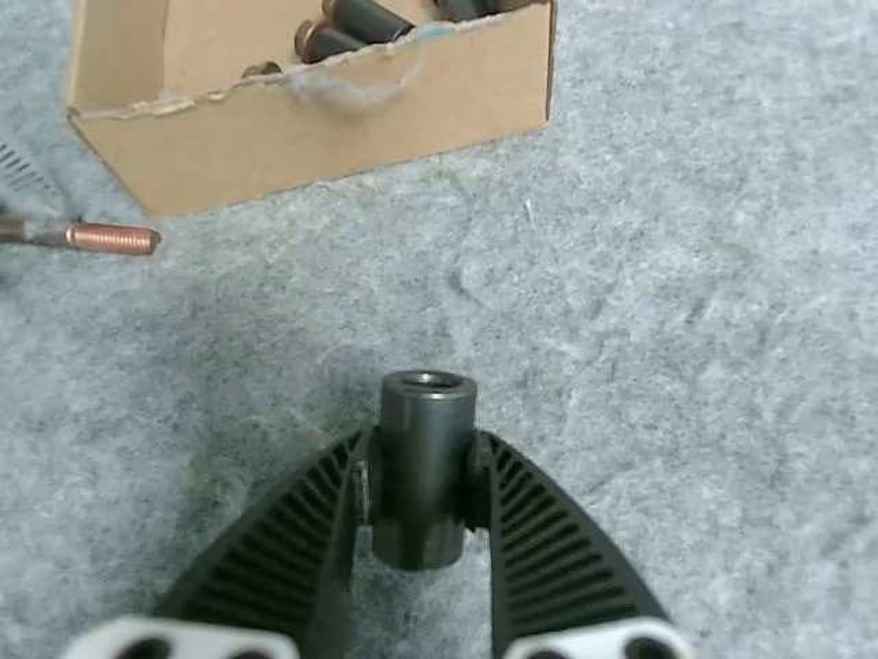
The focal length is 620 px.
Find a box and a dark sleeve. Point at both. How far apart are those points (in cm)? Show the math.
Box: at (316, 117), depth ≈ 19.9 cm
Dark sleeve: at (425, 440), depth ≈ 11.7 cm
Offset across the image ≈ 9.7 cm
Depth offset = 19.9 - 11.7 = 8.2 cm
Straight-line distance = √(offset across the image² + depth offset²) = √(9.7² + 8.2²) = 12.7 cm
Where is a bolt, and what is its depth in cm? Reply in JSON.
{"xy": [107, 238], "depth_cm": 21.2}
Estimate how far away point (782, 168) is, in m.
0.207
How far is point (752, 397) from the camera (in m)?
0.170
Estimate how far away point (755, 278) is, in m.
0.188
